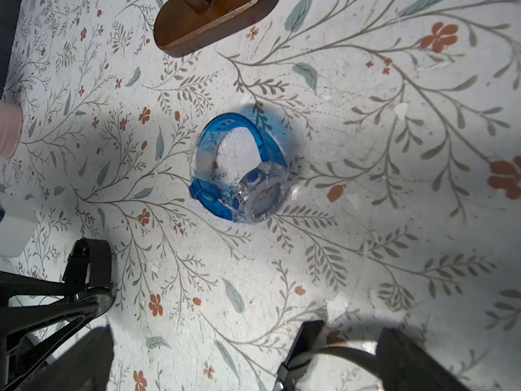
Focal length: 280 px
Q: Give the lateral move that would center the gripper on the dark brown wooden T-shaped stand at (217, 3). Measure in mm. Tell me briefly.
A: Just about 26 mm to the left.
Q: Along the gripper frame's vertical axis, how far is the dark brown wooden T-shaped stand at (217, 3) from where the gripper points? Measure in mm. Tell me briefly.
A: Just 111 mm up.
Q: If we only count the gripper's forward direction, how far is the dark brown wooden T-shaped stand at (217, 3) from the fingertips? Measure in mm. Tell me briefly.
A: Around 190 mm to go.
